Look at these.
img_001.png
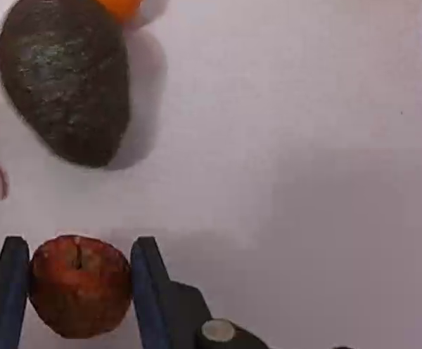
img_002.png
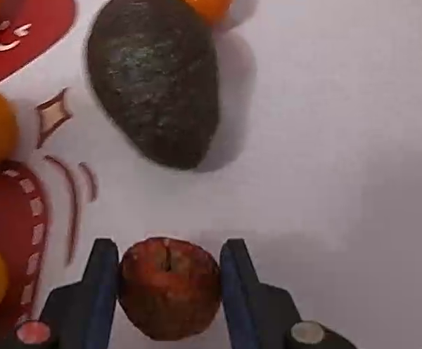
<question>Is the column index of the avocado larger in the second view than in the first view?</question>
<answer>yes</answer>
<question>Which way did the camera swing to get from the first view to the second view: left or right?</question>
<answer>left</answer>
